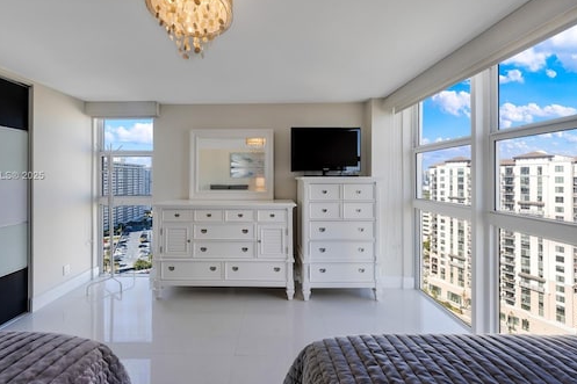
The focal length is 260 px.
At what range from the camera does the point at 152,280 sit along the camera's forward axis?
9.41 ft

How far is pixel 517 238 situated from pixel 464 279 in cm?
66

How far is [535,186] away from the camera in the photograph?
1868 millimetres

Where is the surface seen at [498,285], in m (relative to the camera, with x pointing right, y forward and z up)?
(1.55, 2.18, -0.69)

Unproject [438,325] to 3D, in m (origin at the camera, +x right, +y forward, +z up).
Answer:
(1.31, 2.58, -1.18)

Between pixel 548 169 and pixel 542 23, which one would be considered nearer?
pixel 542 23

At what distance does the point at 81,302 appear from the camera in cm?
269

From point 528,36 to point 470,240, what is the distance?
4.88 ft

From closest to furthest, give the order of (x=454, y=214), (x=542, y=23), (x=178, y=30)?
(x=178, y=30) → (x=542, y=23) → (x=454, y=214)

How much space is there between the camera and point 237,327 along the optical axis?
237cm

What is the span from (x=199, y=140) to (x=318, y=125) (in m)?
1.54

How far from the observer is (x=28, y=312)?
2450mm

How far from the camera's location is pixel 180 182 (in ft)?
10.9

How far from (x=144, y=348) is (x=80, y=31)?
2319mm

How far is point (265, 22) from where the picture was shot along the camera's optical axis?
155 centimetres

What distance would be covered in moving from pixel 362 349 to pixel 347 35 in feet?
5.90

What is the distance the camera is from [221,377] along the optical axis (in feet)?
5.85

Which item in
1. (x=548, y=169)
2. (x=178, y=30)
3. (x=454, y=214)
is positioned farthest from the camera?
(x=454, y=214)

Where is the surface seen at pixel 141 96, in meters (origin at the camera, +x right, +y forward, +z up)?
(-1.78, 2.92, 1.14)

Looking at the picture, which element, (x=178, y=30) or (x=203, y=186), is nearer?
(x=178, y=30)

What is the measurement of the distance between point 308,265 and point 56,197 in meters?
2.86

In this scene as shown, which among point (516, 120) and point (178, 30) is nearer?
point (178, 30)

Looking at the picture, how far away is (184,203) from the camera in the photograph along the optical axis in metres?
2.81
